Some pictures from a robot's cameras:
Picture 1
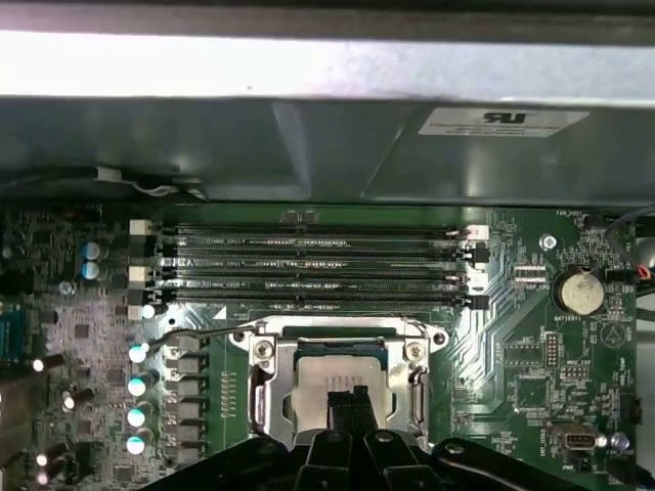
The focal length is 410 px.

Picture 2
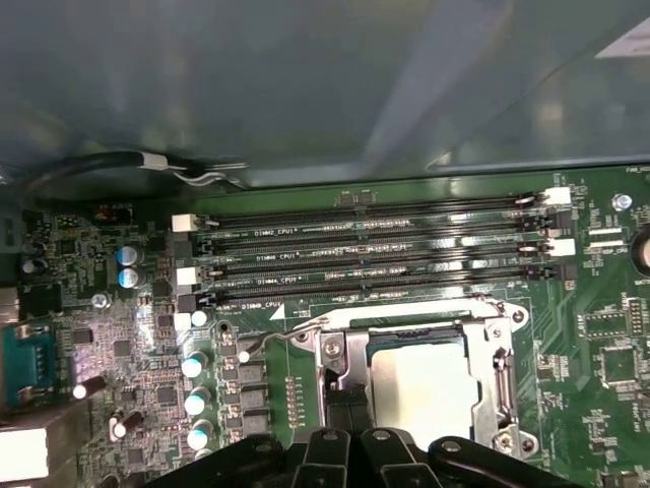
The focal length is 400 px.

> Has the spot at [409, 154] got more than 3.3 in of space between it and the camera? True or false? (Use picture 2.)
true
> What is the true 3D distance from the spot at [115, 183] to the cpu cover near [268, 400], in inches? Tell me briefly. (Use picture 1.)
Roughly 4.4 in in a straight line.
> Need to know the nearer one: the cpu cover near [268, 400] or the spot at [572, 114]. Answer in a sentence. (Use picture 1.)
That would be the spot at [572, 114].
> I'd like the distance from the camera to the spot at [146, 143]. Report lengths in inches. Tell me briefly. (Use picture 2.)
Roughly 4.5 in from the viewpoint.
